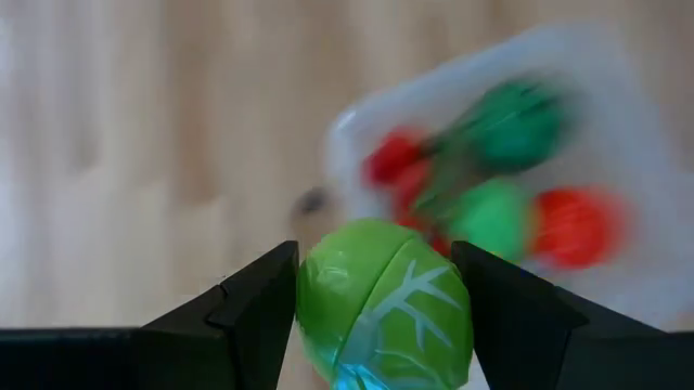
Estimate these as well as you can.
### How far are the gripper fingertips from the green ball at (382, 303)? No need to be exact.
approx. 3 cm

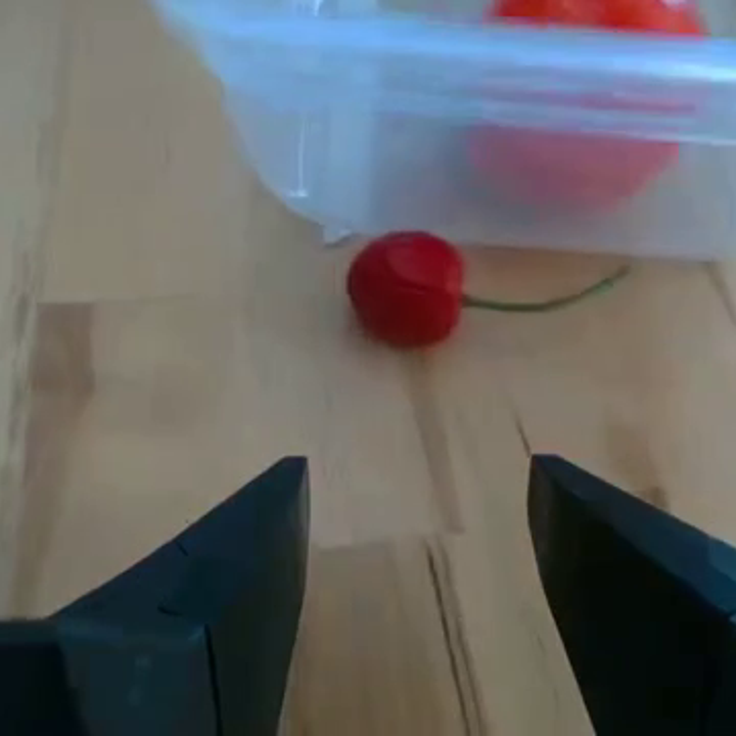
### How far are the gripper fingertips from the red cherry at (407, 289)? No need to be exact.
approx. 5 cm

